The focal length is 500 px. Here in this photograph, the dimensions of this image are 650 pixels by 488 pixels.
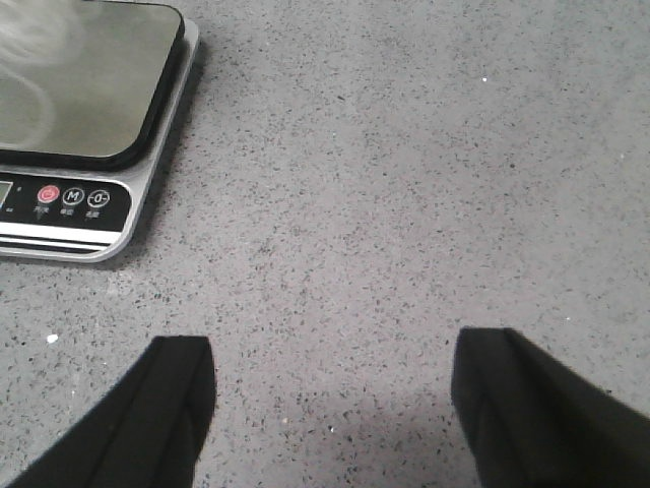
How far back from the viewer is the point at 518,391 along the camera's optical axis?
0.086m

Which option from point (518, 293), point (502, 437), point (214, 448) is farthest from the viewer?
point (518, 293)

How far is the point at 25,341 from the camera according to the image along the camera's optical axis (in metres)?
0.264

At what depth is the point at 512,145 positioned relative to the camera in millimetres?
340

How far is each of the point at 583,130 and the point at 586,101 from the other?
0.030 meters

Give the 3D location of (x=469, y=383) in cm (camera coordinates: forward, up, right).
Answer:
(9.8, -2.9, 2.9)

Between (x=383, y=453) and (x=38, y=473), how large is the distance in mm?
195

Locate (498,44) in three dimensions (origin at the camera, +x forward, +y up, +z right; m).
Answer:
(0.397, 0.148, 0.139)

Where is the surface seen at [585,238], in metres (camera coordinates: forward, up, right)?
(0.301, -0.004, 0.157)

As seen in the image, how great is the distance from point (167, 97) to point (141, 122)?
1.47 inches

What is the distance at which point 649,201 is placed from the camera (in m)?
0.315

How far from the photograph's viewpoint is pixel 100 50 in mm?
332

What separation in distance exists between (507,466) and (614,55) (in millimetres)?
408

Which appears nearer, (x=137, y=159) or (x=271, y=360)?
(x=271, y=360)

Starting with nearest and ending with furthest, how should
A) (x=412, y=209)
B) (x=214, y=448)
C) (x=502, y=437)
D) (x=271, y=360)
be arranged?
(x=502, y=437) → (x=214, y=448) → (x=271, y=360) → (x=412, y=209)

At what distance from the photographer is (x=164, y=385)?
3.47 inches

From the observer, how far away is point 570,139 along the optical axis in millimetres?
343

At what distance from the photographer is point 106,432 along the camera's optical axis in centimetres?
7.6

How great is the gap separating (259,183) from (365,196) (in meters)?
0.068

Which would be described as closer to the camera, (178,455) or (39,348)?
(178,455)

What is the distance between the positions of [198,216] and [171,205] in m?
0.019

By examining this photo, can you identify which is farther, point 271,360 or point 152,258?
point 152,258

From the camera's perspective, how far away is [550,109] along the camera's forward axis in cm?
35.9
